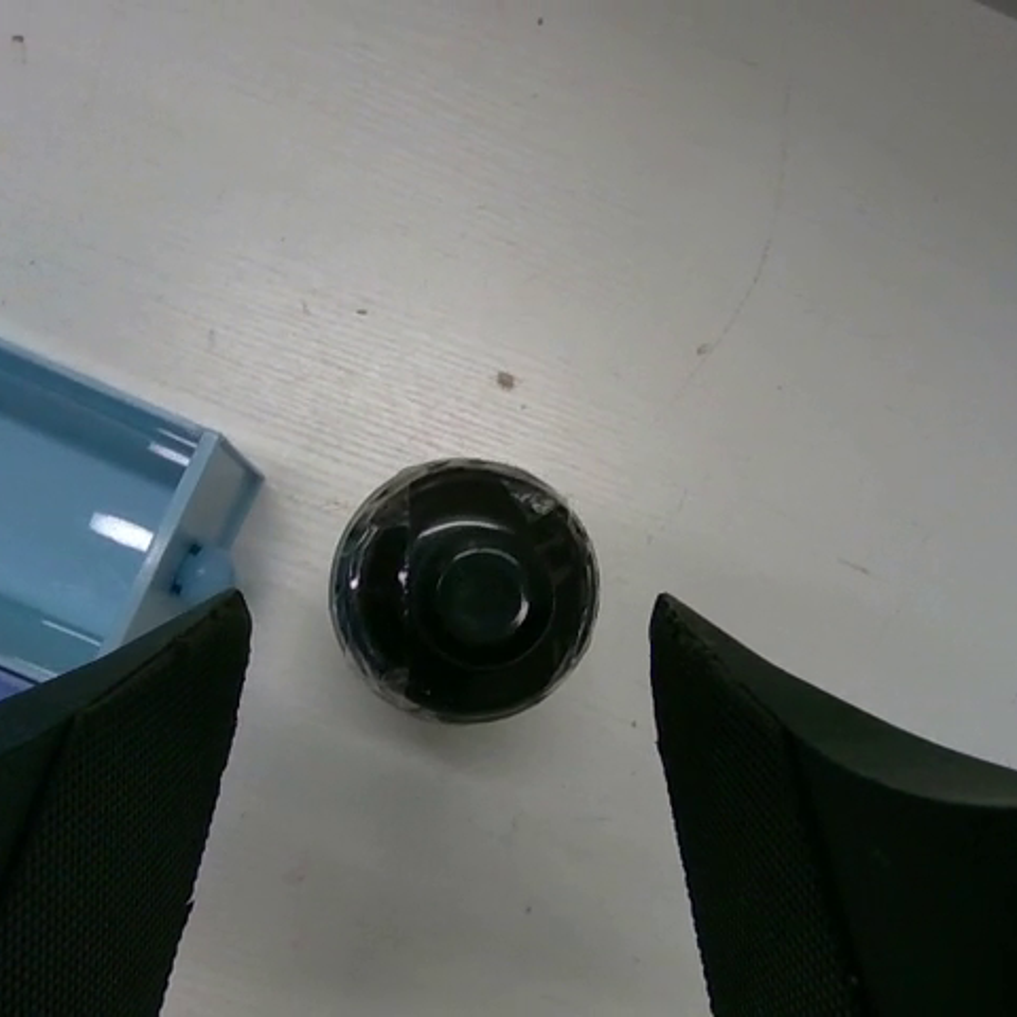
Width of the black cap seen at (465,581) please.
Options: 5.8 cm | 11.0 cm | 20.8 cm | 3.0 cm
5.8 cm
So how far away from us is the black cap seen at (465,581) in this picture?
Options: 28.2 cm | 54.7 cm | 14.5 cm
14.5 cm
